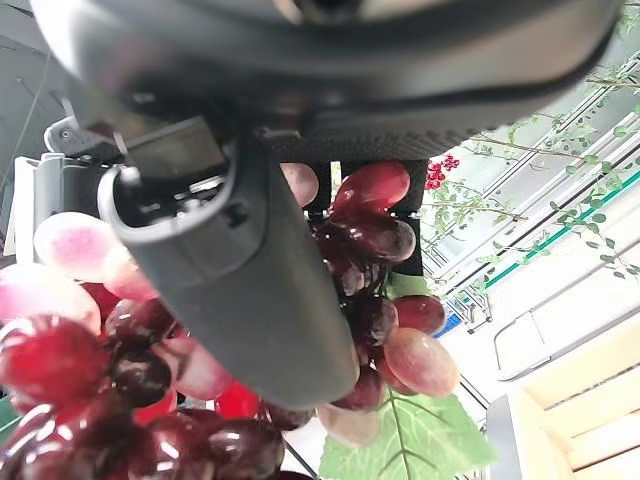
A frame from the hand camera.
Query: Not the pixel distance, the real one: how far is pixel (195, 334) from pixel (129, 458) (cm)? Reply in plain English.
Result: A string stretched from pixel (195, 334) to pixel (129, 458) would measure 4.0 cm.
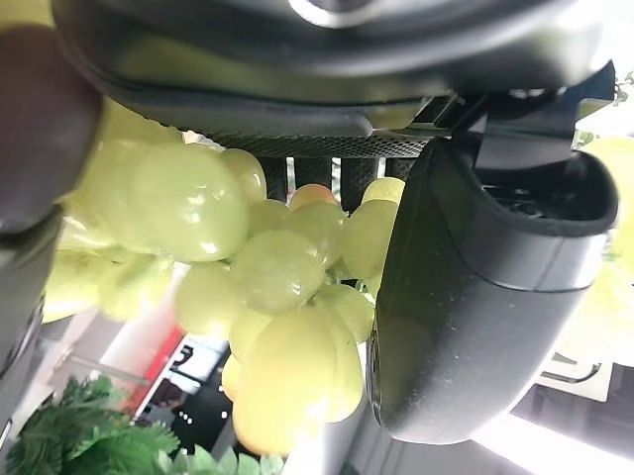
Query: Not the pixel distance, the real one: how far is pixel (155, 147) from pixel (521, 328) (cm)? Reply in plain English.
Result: A string stretched from pixel (155, 147) to pixel (521, 328) would measure 9.0 cm.
